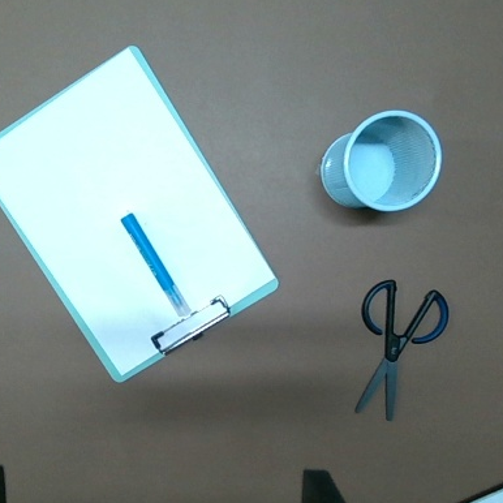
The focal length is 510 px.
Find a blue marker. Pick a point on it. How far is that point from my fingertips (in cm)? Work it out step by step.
Where the fingertips would meet: pixel (158, 483), depth ≈ 16.4 cm
Blue marker: pixel (132, 226), depth ≈ 55.0 cm
Ahead = object depth - fingertip depth = 55.0 - 16.4 = 38.6 cm
Right of the fingertips ≈ -5.4 cm
Down from the fingertips ≈ -14.0 cm
Distance = √(ahead² + right² + down²) = √(38.6² + (-5.4)² + (-14.0)²) = 41.4 cm
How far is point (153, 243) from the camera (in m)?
0.567
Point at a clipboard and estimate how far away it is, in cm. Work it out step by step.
Location: (106, 153)
Edges: (51, 99), (197, 336)
Apparent size = √((197 - 51)² + (336 - 99)²) = 278 px
Real size ≈ 30.8 cm
Distance = focal length × real size / apparent size = 510 × 30.8 / 278 = 56.5 cm
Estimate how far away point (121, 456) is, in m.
0.604
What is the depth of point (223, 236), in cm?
56.4
